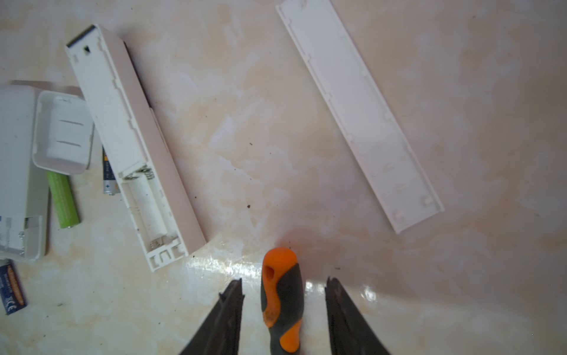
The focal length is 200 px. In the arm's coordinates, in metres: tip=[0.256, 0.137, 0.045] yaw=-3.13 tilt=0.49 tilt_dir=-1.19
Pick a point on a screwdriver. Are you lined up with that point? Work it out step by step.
Screwdriver: pixel (282, 284)
Going straight down, the gripper lands at: (284, 276)
Gap right in the picture ≈ -0.001 m
Gap up in the picture ≈ -0.004 m
Picture right, in the arm's axes = (cos(yaw), sin(yaw)) = (cos(-3.13), sin(-3.13)) = (-1.000, -0.012)
Picture up, in the arm's axes = (-sin(yaw), cos(yaw)) = (0.012, -1.000)
Move = gap right × picture right + gap up × picture up = -0.001 × (-1.000, -0.012) + (-0.004) × (0.012, -1.000) = (0.001, 0.004) m
Goal = tip + move = (0.256, 0.137) + (0.001, 0.004) = (0.257, 0.141) m
Distance to move = √(0.001² + 0.004²) = 0.004 m
Lined up (within 0.02 m)? 0.004 < 0.02, so yes
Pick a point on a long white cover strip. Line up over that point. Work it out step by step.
Long white cover strip: pixel (400, 184)
Going straight down, the gripper lands at: (284, 276)
Gap right in the picture ≈ 0.066 m
Gap up in the picture ≈ 0.046 m
Picture right, in the arm's axes = (cos(yaw), sin(yaw)) = (cos(-3.13), sin(-3.13)) = (-1.000, -0.012)
Picture up, in the arm's axes = (-sin(yaw), cos(yaw)) = (0.012, -1.000)
Move = gap right × picture right + gap up × picture up = 0.066 × (-1.000, -0.012) + 0.046 × (0.012, -1.000) = (-0.065, -0.047) m
Goal = tip + move = (0.256, 0.137) + (-0.065, -0.047) = (0.191, 0.090) m
Distance to move = √((-0.065)² + (-0.047)²) = 0.080 m
Already lined up (within 0.02 m)? 0.080 ≥ 0.02, so no
